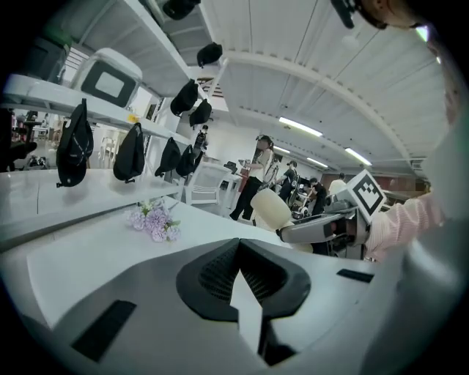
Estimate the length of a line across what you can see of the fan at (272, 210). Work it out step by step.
True span ≈ 4.4 cm
Edge pixels: (263, 219), (283, 200)
Apparent span = √((283 - 263)² + (219 - 200)²) = 28 px
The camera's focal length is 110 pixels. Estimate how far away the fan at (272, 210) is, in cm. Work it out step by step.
Distance from the camera = focal length × true span / apparent span = 110 × 4.4 / 28 = 17.3 cm
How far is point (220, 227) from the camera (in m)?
0.469
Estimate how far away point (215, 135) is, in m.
4.205
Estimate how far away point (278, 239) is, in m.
0.493
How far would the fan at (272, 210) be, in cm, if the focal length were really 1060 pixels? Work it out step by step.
Distance from the camera = focal length × true span / apparent span = 1060 × 4.4 / 28 = 166.6 cm
